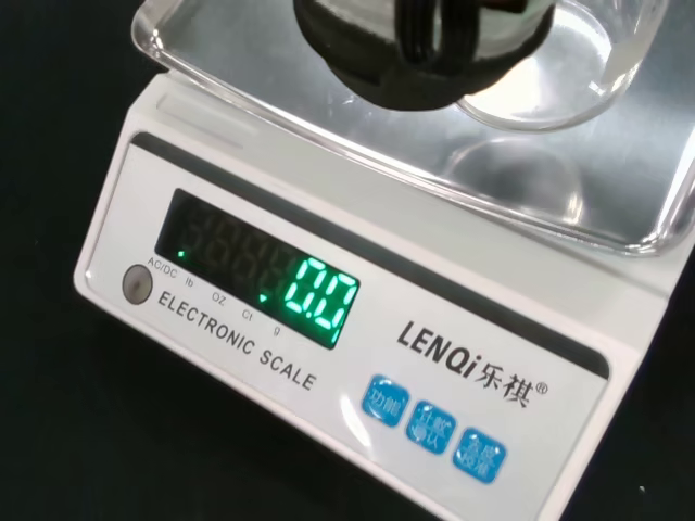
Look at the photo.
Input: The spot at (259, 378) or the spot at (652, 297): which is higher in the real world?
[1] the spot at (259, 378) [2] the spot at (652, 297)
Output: 2
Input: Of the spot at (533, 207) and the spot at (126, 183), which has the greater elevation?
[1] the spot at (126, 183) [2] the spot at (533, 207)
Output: 2
